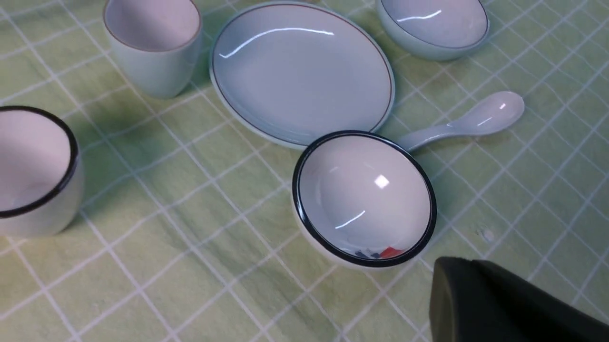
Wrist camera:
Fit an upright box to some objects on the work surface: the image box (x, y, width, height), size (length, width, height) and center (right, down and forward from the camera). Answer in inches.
- white bowl with black rim: [292, 131, 145, 138], [4.3, 4.3, 2.1], [1.6, 1.2, 13.6] in

